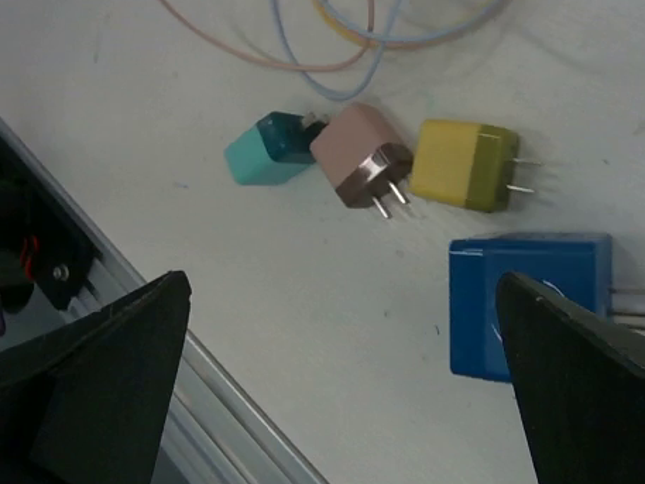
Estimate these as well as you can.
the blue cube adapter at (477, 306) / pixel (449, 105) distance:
11.6 cm.
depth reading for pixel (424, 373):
30.8 cm.
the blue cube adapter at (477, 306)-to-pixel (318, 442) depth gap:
12.6 cm.
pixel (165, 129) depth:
41.1 cm.
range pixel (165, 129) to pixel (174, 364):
30.5 cm.
